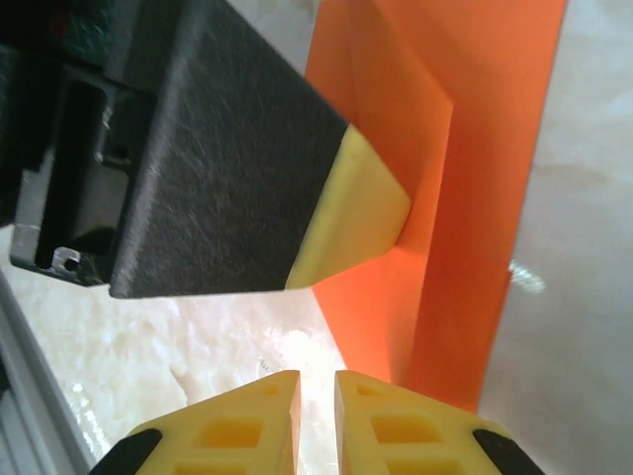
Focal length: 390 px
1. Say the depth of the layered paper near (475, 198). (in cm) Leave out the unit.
12.3
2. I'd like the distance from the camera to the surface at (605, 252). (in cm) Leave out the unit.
10.4
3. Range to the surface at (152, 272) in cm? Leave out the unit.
7.1
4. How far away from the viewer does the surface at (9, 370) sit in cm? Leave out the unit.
29.8
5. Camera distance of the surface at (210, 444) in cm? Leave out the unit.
6.9
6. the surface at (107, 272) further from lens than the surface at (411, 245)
No.
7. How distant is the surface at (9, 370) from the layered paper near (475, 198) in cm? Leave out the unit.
35.6
